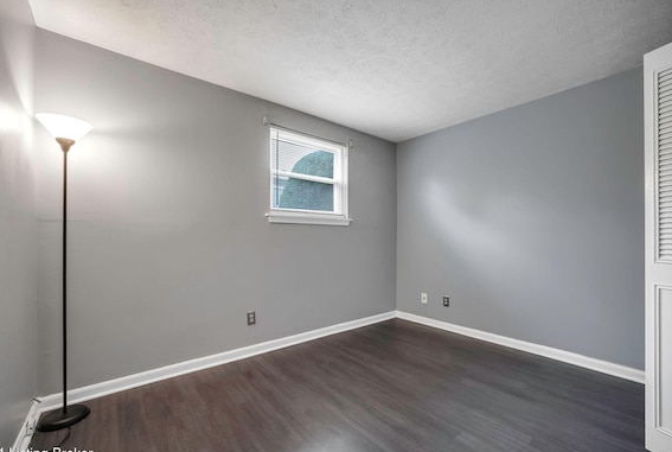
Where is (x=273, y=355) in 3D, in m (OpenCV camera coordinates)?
(-0.59, 1.21, 2.76)

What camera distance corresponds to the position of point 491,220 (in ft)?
10.3

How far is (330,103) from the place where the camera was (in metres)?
2.94

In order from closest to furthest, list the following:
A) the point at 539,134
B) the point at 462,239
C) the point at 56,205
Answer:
1. the point at 56,205
2. the point at 539,134
3. the point at 462,239

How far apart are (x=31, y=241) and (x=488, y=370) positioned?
3.40 m

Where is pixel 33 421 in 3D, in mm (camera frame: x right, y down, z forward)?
(-1758, 1136, 1734)

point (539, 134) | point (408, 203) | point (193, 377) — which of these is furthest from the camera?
point (408, 203)

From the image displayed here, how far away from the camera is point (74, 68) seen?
199cm

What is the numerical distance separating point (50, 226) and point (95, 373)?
1045 millimetres

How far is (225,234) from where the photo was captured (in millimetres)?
2633

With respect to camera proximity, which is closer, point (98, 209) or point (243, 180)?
point (98, 209)

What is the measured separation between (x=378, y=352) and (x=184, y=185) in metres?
2.33

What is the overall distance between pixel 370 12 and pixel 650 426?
2736 millimetres

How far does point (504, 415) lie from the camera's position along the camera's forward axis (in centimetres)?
184

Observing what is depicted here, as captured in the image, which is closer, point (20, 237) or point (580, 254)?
point (20, 237)

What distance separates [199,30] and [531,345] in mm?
3846

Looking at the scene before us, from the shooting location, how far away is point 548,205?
274cm

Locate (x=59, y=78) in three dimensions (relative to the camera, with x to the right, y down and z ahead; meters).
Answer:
(-1.85, -0.99, 1.95)

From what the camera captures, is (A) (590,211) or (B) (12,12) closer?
(B) (12,12)

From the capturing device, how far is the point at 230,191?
2.66 meters

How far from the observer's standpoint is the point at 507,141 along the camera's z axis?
3.01 metres

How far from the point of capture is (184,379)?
2311 mm

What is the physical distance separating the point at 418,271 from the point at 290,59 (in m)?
2.87
